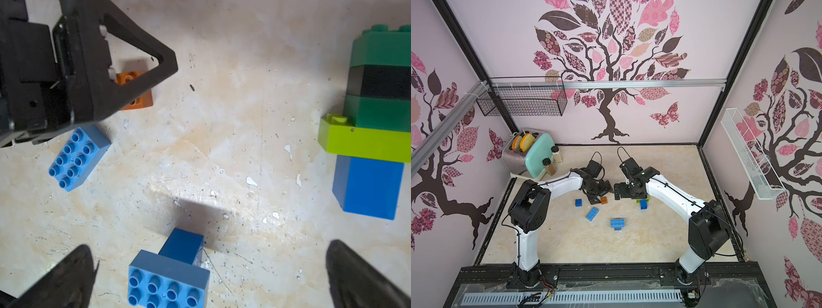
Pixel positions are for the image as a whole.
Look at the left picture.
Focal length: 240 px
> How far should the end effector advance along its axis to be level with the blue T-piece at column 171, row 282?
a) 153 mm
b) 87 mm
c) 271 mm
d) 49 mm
d) 49 mm
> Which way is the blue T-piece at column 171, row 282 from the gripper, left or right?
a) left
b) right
a) left
